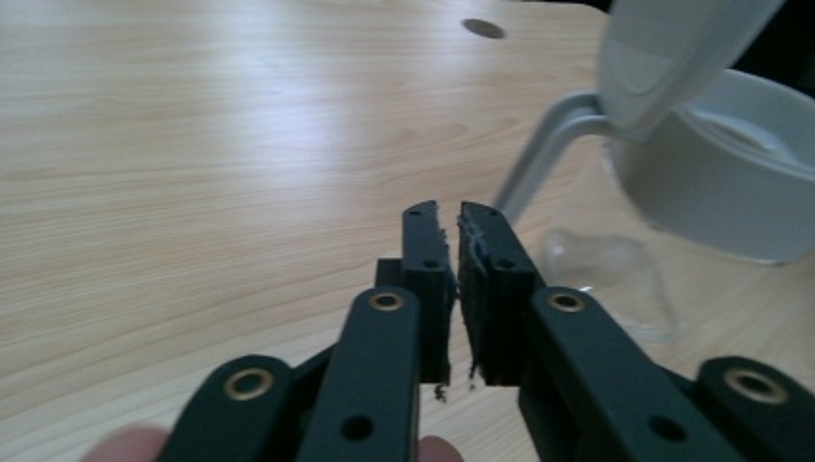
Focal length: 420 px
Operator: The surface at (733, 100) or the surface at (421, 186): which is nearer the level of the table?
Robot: The surface at (421, 186).
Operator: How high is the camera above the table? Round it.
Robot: 16 cm.
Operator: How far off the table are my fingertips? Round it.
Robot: 8 cm.
